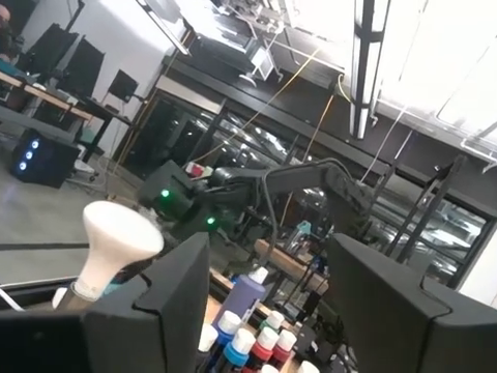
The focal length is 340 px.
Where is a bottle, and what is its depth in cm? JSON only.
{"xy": [249, 291], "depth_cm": 54.3}
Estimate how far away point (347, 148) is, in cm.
495.6
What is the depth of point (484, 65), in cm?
298.4
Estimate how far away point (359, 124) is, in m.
4.073
